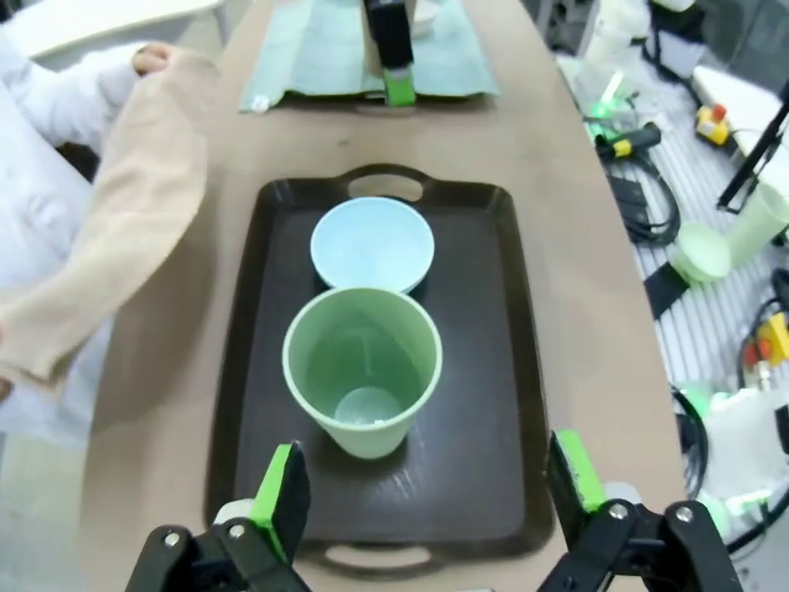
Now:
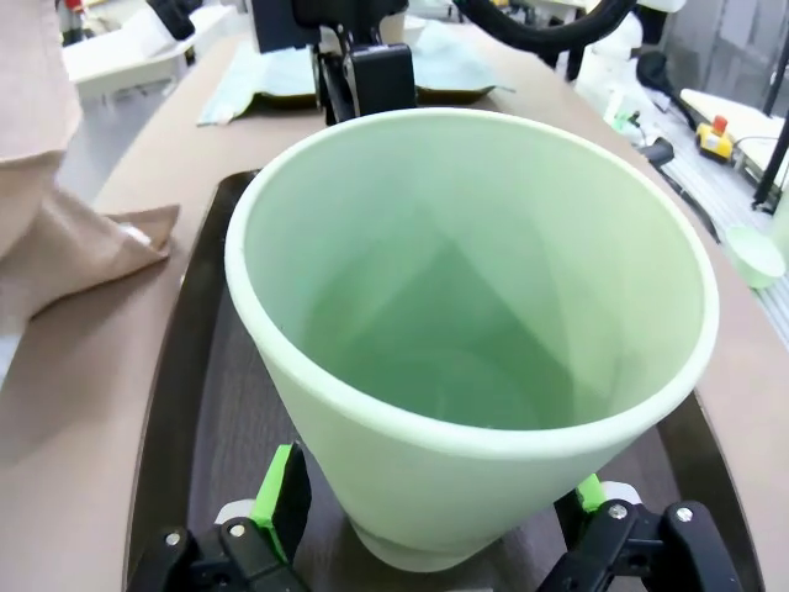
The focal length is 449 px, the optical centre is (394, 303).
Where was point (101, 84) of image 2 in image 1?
[145, 29]
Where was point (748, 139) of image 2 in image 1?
[745, 132]
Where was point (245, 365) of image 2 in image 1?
[278, 324]
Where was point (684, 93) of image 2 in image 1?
[697, 70]
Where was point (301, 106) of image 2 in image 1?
[328, 100]
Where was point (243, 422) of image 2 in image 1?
[276, 359]
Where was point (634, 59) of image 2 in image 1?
[635, 45]
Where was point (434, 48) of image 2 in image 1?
[445, 31]
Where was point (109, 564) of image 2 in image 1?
[197, 438]
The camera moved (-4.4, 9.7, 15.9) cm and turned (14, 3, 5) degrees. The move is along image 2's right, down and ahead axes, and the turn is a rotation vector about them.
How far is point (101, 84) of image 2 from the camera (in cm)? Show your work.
Match in image 1: (145, 29)
Lens distortion: too large to triangulate
Depth ≈ 78.3 cm
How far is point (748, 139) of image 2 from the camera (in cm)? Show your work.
Match in image 1: (745, 132)
Lens distortion: too large to triangulate
Depth ≈ 74.8 cm
